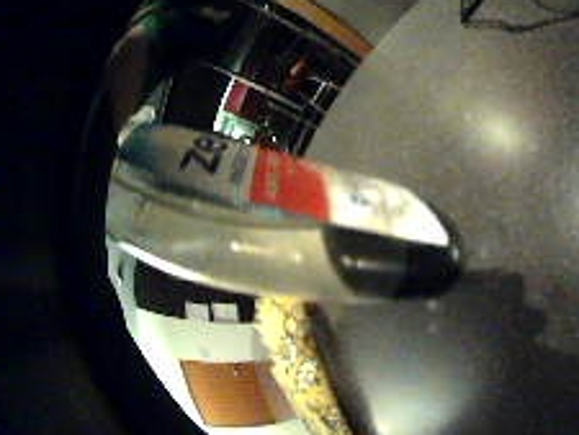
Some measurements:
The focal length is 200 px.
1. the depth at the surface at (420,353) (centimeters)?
10.1 centimeters
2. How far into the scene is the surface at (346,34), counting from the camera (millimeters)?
270 millimeters
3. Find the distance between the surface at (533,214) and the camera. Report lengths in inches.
1.8 inches
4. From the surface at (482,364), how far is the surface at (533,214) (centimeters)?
9.6 centimeters
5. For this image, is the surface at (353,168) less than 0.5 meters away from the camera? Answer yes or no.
yes
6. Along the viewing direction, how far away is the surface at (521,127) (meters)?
0.050 meters
